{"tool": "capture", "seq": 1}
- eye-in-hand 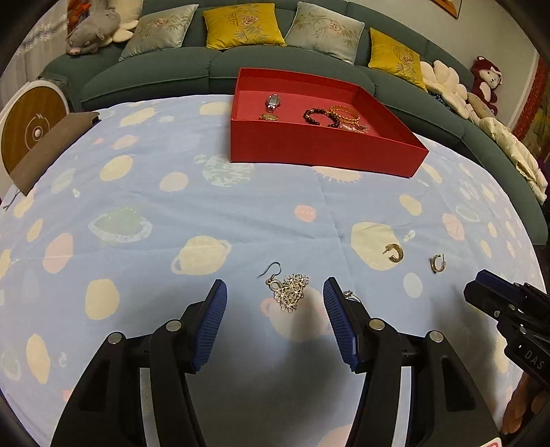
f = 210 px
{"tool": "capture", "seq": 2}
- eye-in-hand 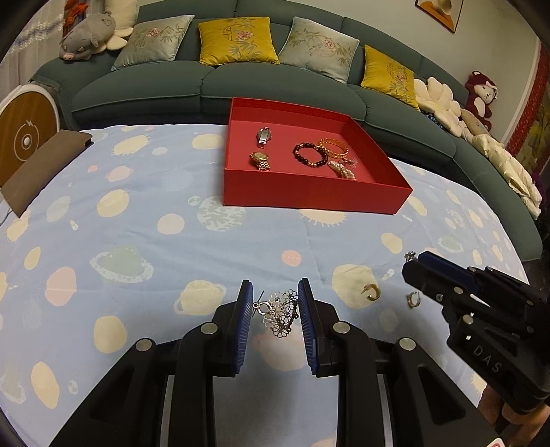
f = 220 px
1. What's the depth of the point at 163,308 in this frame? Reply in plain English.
15.1 centimetres.
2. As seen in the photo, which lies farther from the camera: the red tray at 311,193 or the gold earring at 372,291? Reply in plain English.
The farther one is the red tray.
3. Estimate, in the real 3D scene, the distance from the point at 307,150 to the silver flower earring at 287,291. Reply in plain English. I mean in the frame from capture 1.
Just about 13.9 centimetres.
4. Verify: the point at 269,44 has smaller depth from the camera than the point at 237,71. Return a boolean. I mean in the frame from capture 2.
False
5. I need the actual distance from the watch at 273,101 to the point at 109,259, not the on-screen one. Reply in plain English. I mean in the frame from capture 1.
29.8 centimetres
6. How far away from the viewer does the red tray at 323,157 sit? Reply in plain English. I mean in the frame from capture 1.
About 21.2 centimetres from the camera.
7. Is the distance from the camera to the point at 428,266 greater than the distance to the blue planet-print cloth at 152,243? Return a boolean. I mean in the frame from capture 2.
False
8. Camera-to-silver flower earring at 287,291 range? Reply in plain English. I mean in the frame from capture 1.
Around 14.1 centimetres.
